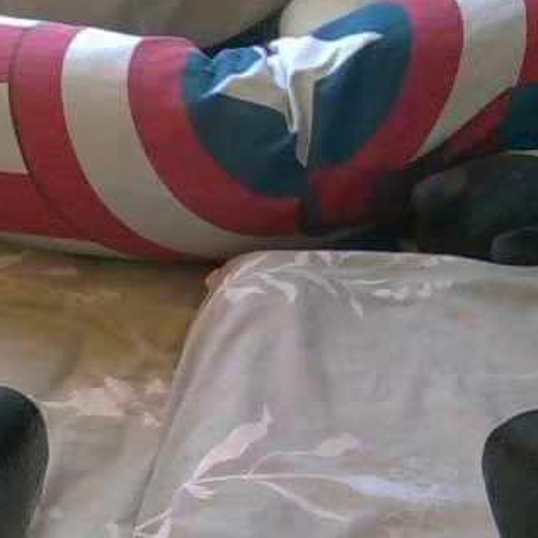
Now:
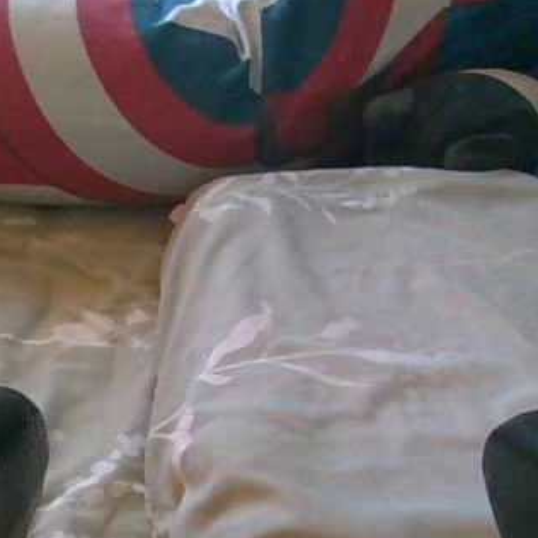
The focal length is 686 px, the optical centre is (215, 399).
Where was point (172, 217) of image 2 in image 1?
[208, 281]
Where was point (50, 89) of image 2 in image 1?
[94, 154]
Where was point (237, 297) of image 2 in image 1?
[240, 398]
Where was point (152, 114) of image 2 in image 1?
[193, 183]
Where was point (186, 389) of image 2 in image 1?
[173, 492]
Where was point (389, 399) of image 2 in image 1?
[368, 537]
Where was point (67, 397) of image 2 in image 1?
[70, 471]
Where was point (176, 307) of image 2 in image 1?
[185, 392]
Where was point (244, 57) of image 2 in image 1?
[292, 129]
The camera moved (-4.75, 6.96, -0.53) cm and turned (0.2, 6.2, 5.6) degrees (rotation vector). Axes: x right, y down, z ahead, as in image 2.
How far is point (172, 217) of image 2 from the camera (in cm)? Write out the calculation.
Same point in image 1: (208, 281)
Lens distortion: small
Without the rotation = (208, 281) rotated by (-0.2, -6.2, -5.6) degrees = (122, 287)
Parallax in y = 287 − 217 = 70 px
Pixels from centre = 287 − 399 = -112 px
Depth = (focal length × move down − pixels from centre × move ahead) / parallax = (686 × 6.96 − (-112) × (-0.53)) / 70 = (4774.56 − 59.36) / 70 = 4715.2 / 70 = 67.4 cm
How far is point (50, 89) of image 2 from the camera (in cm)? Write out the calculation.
Same point in image 1: (94, 154)
Lens distortion: small
Without the rotation = (94, 154) rotated by (-0.2, -6.2, -5.6) degrees = (-8, 167)
Parallax in y = 167 − 89 = 78 px
Pixels from centre = 167 − 399 = -232 px
Depth = (focal length × move down − pixels from centre × move ahead) / parallax = (686 × 6.96 − (-232) × (-0.53)) / 78 = (4774.56 − 122.96) / 78 = 4651.6 / 78 = 59.6 cm
